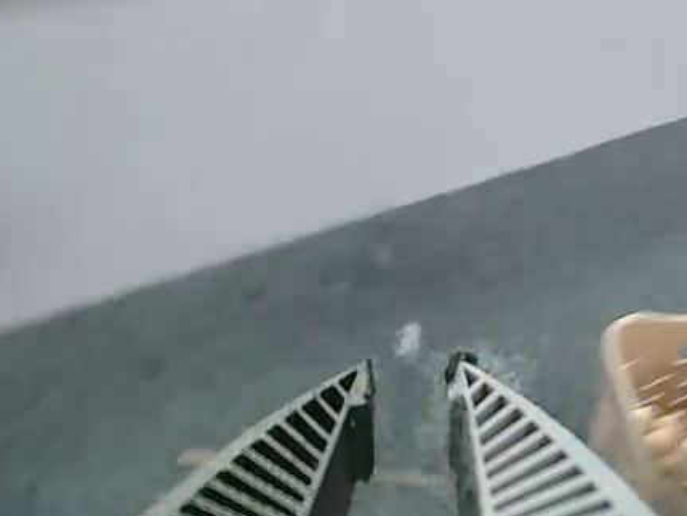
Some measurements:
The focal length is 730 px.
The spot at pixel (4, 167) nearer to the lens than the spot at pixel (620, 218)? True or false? true
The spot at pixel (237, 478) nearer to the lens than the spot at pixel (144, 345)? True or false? true
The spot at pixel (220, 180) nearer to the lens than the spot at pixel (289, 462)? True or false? false
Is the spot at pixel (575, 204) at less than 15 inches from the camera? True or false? false
